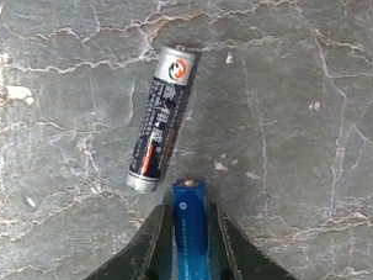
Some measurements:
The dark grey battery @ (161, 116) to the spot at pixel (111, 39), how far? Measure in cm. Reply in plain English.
Taking depth into account, the dark grey battery @ (161, 116) and the spot at pixel (111, 39) are 2.7cm apart.

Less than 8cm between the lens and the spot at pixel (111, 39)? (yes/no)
No

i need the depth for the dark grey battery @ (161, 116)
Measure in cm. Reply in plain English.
Measured from the camera, the dark grey battery @ (161, 116) is 13.8cm away.

